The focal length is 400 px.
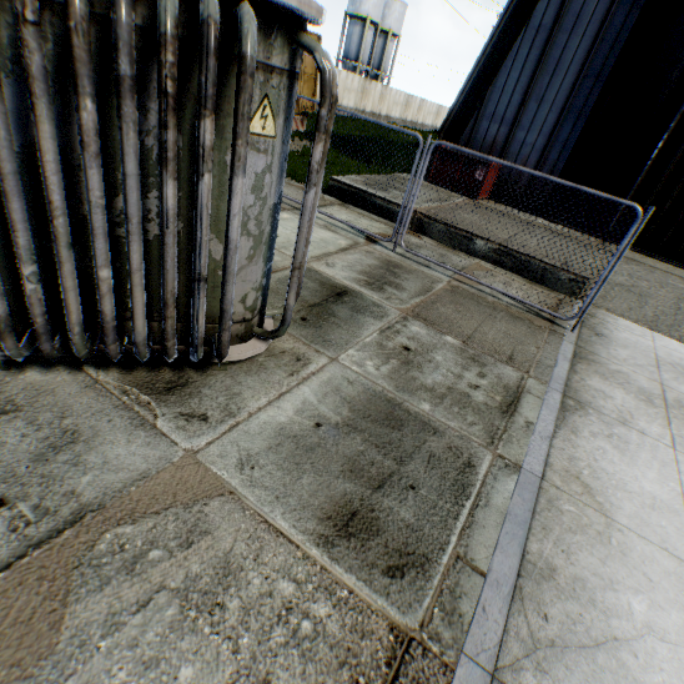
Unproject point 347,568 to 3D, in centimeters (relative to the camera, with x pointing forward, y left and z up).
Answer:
(258, -4, -150)

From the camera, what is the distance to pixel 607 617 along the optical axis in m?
2.68

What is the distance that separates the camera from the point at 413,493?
3.22 metres

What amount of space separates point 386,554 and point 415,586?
0.86 ft

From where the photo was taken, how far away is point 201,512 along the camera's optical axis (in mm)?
2690

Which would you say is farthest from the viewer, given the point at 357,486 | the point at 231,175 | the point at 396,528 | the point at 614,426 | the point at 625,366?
the point at 625,366

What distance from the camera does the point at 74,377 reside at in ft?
11.3

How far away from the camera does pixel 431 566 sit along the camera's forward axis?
2.72 meters

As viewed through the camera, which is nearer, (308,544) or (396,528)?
(308,544)

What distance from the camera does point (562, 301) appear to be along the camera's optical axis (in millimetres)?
8319

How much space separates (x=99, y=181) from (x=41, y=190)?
0.75 meters

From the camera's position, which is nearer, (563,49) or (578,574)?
(578,574)

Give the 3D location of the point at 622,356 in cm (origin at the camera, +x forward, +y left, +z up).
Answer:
(662, -474, -25)

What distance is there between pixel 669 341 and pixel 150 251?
30.6ft

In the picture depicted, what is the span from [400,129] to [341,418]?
19.7 ft

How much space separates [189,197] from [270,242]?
85 centimetres

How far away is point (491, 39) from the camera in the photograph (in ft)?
42.1

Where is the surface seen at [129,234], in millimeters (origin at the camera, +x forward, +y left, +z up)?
(2653, 1373, 694)

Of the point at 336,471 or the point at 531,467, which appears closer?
the point at 336,471

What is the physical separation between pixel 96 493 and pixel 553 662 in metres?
3.09

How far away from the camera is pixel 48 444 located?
2863 millimetres

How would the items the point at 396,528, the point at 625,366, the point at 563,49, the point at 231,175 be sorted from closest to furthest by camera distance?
the point at 231,175 < the point at 396,528 < the point at 625,366 < the point at 563,49

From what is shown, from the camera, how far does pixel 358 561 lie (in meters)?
2.64
